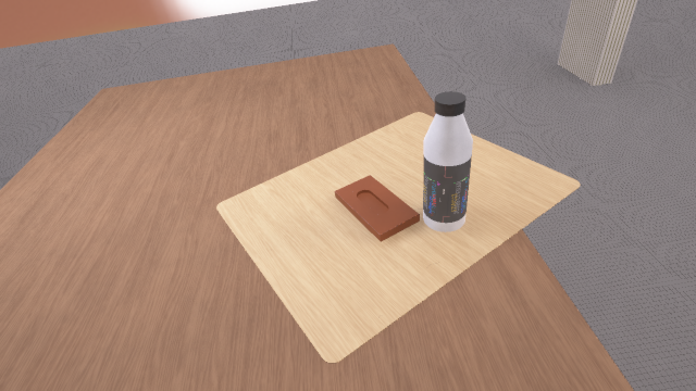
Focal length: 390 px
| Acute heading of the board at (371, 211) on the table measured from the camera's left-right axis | 59 degrees |
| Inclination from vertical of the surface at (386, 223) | 89 degrees |
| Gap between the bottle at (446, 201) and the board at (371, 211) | 5 mm |
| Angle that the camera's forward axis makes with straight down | 52 degrees |
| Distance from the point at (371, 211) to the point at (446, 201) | 99 mm |
